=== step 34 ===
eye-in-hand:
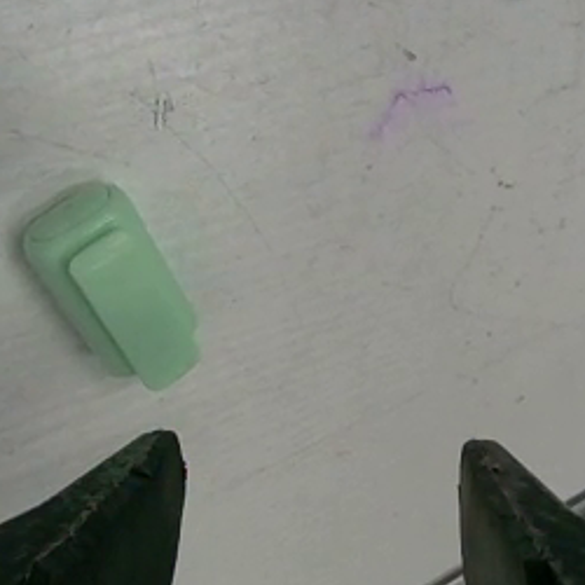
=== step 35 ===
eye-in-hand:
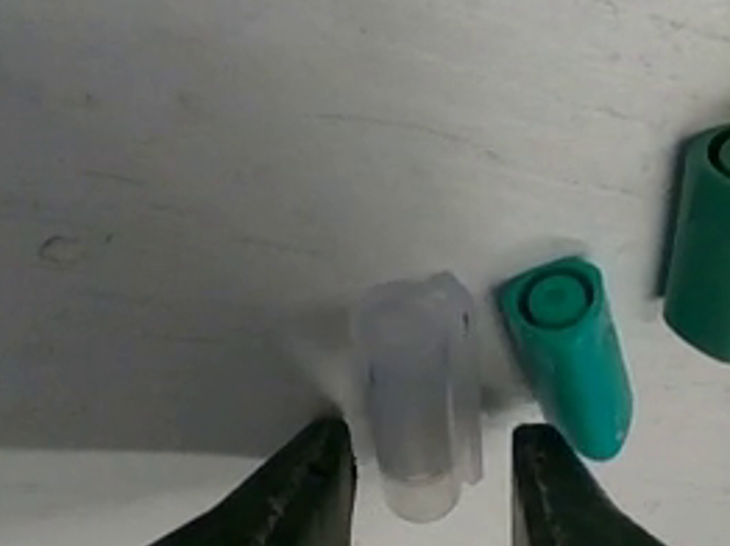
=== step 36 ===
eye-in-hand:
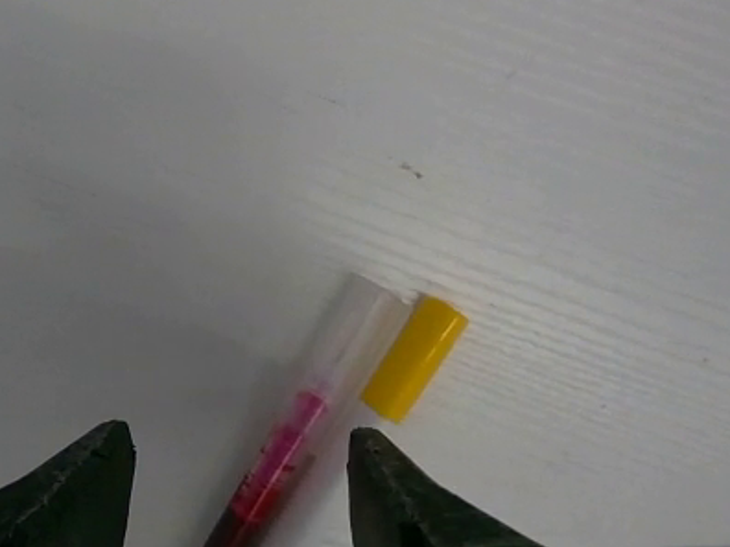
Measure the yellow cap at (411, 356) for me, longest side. I'd guess 1.2 in.
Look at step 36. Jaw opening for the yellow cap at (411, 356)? Around 0.5 in across.
